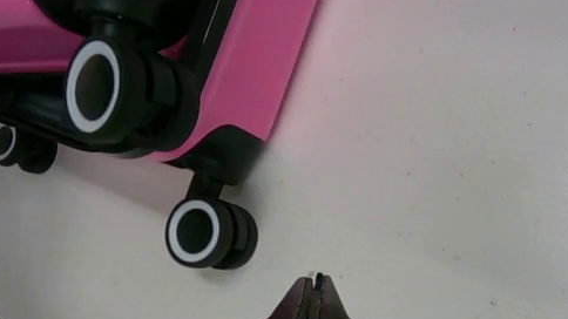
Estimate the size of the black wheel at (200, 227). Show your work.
Physical size ≈ 5.0 cm
Endpoints: (200, 198), (200, 267)
Size in pixels = 267 − 198 = 69 px
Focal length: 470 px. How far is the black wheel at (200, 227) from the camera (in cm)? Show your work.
Depth = focal length × physical size / size in pixels = 470 × 5.0 / 69 = 34.1 cm
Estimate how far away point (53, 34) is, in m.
0.28
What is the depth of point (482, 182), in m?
0.29
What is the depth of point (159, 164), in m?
0.44
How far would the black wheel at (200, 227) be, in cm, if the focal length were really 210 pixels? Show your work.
Depth = focal length × physical size / size in pixels = 210 × 5.0 / 69 = 15.2 cm
